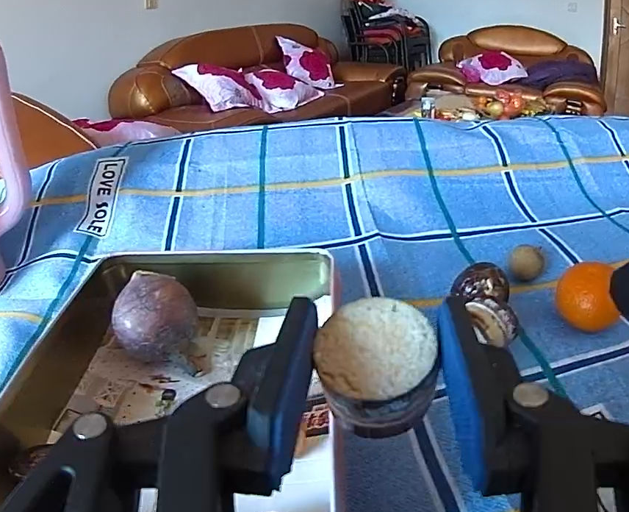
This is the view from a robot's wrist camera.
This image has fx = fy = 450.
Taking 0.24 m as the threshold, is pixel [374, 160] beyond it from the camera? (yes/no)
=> yes
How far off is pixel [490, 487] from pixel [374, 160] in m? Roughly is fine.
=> 0.37
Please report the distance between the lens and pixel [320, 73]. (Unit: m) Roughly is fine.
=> 2.97
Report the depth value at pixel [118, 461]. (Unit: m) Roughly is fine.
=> 0.07
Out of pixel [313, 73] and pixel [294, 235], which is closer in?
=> pixel [294, 235]
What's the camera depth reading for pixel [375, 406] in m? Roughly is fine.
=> 0.11
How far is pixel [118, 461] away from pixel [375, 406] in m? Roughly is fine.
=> 0.06
